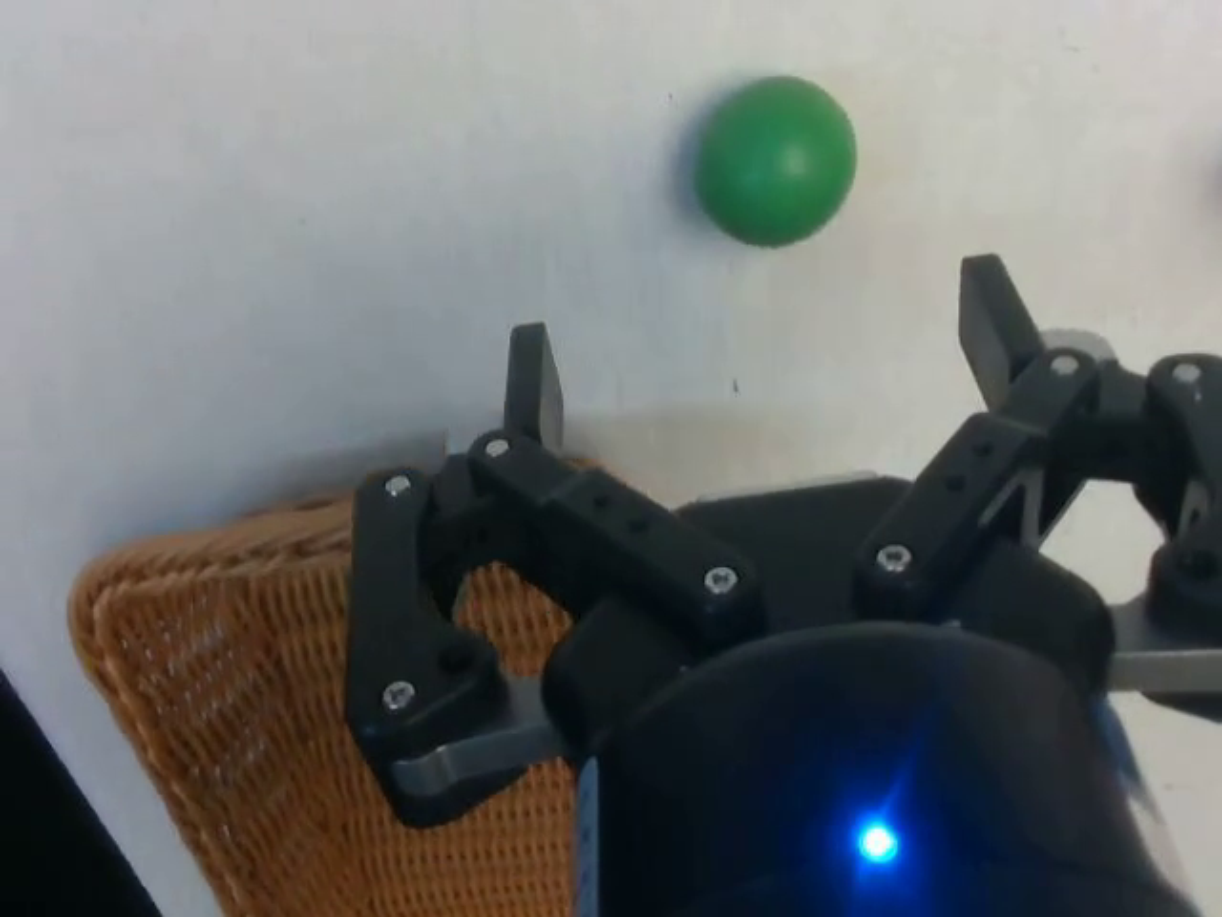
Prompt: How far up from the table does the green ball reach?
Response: 4.2 cm

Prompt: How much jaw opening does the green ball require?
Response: 4.1 cm

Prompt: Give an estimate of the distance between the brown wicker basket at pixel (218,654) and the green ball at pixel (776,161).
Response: 25.2 cm

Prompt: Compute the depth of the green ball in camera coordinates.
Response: 29.6 cm

